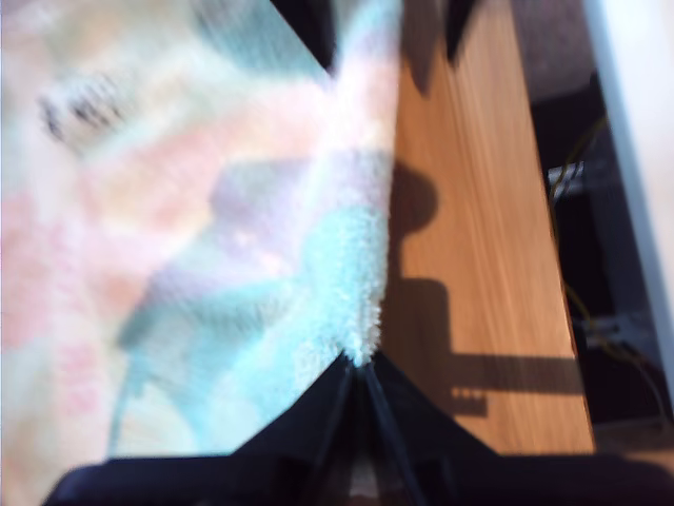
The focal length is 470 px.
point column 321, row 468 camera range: 81 mm
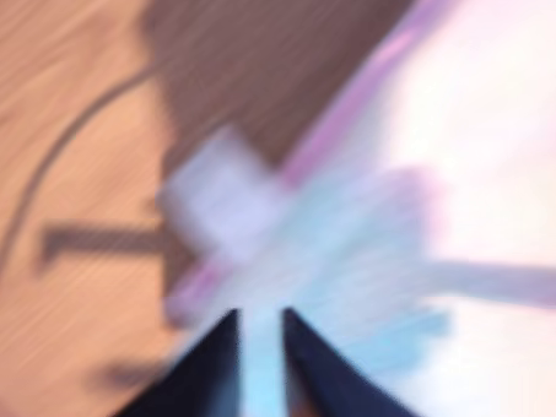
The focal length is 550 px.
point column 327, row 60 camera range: 188 mm
